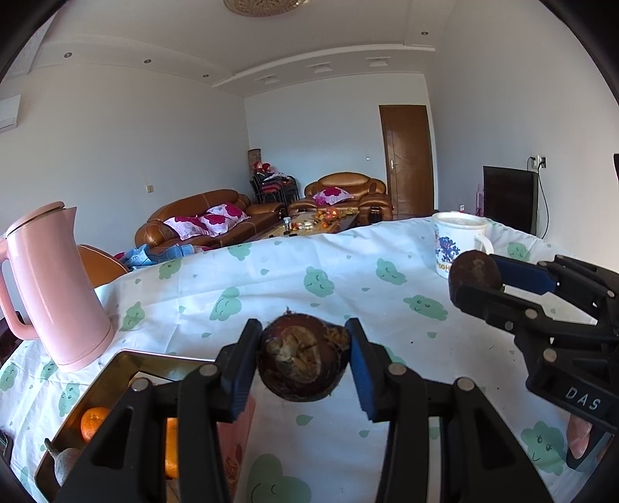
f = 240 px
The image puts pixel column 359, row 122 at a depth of 3.59 m.
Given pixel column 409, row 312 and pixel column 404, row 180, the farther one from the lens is pixel column 404, row 180.
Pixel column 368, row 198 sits 3.28 m from the camera.
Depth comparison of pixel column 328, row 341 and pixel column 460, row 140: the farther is pixel column 460, row 140.
